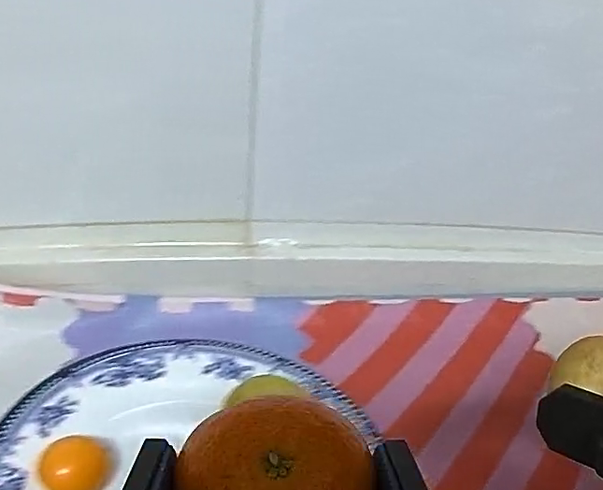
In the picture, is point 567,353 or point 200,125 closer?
point 567,353

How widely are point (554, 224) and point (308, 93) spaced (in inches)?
8.51

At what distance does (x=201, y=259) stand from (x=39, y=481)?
17.7cm

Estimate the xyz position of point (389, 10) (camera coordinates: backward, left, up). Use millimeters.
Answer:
(-309, -51, 135)

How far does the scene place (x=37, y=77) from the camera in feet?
0.99

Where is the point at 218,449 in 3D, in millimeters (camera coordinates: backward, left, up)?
(-104, 16, -39)

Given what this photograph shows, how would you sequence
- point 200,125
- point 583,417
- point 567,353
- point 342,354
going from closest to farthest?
1. point 583,417
2. point 567,353
3. point 200,125
4. point 342,354

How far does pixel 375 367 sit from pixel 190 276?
5.31 inches

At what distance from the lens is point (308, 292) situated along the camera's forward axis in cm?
39.4

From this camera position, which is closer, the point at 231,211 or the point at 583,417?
the point at 583,417

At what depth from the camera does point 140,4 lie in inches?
11.38

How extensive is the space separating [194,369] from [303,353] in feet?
0.24

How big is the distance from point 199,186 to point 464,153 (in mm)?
173

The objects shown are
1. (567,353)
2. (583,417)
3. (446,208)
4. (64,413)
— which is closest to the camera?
(583,417)

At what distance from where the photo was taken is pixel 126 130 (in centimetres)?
33.0

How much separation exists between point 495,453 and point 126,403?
21.7cm

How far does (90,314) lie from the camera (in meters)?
0.36

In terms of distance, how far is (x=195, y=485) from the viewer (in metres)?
0.10

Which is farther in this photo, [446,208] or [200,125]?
[446,208]

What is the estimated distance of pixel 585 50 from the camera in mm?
332

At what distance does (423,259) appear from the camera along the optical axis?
0.39m

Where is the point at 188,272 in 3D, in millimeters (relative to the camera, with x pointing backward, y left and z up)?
(-375, 75, -18)

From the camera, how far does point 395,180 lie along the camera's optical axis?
37.5cm
